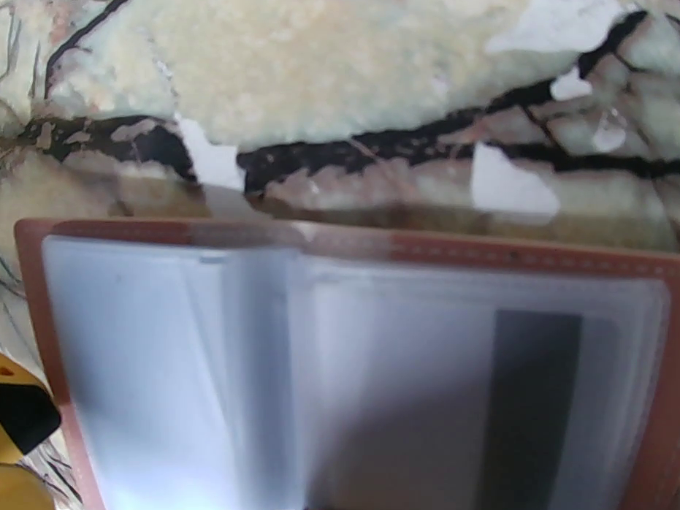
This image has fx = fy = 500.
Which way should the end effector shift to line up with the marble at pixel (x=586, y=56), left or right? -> Right
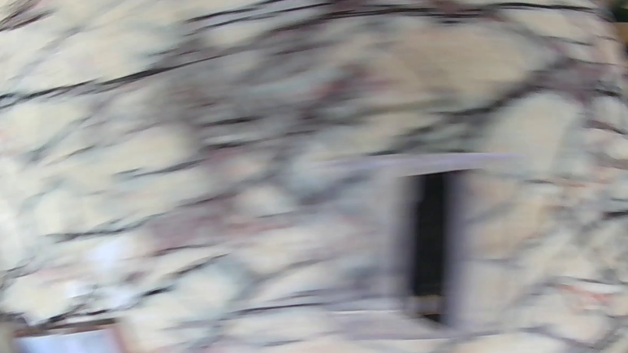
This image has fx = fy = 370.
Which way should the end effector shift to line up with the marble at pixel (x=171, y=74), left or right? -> Left
